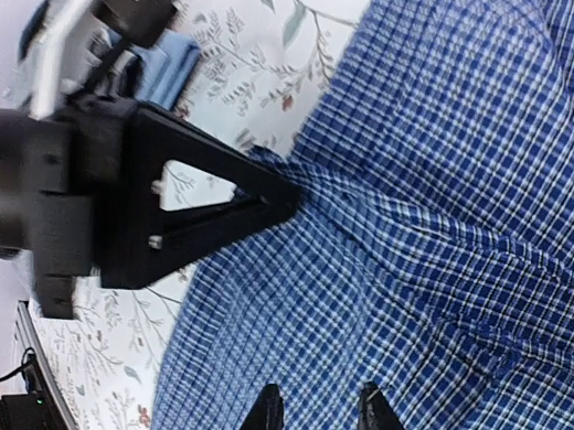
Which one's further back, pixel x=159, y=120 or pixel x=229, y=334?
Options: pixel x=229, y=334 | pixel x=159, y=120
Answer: pixel x=229, y=334
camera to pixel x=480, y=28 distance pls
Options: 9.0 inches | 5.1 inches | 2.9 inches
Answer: 5.1 inches
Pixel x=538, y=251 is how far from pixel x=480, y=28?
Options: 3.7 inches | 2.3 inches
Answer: 3.7 inches
